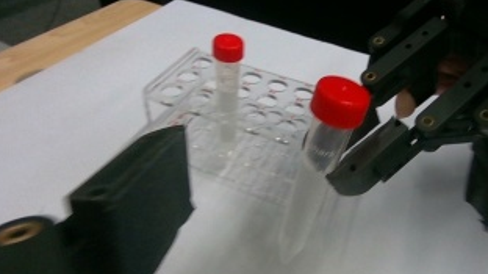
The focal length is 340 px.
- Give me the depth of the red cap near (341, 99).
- 12.0 centimetres.
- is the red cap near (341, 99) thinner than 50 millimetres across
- Yep.
